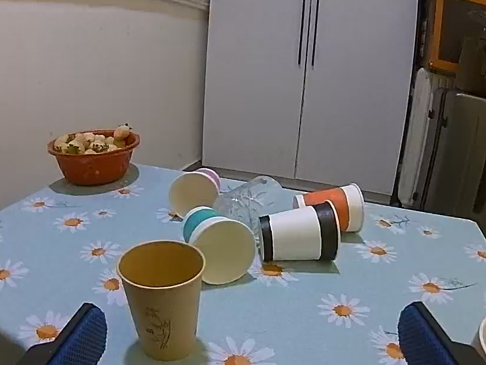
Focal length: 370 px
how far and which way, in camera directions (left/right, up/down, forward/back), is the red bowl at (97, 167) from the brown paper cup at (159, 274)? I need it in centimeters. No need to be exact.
left 19, up 13, forward 30
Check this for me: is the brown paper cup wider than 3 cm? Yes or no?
yes
